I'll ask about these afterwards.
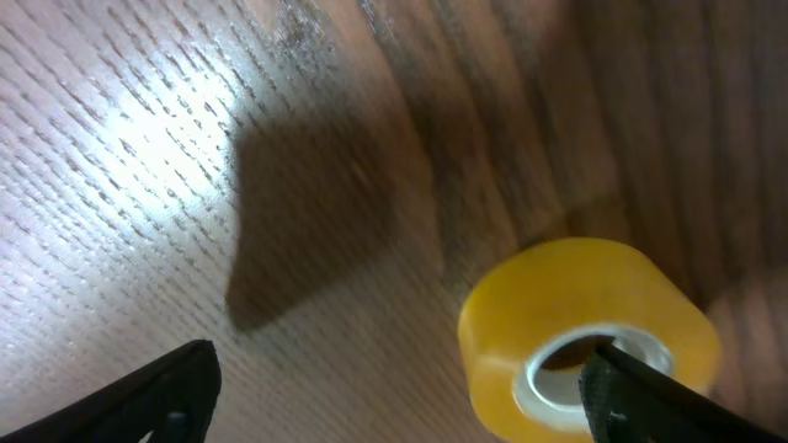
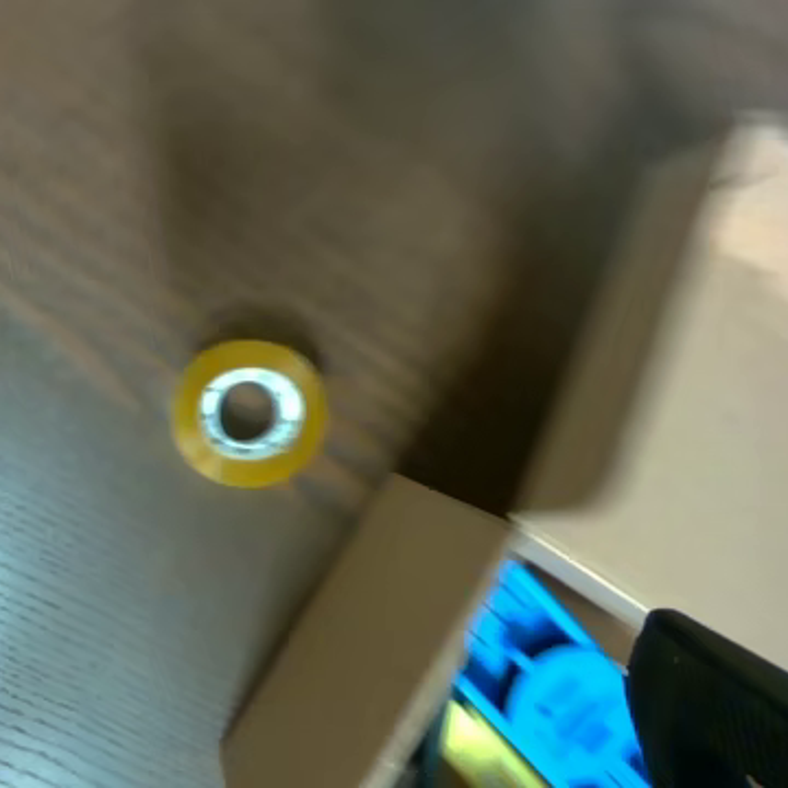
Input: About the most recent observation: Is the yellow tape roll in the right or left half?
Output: Left.
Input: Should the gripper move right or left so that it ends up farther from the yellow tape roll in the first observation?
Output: Left.
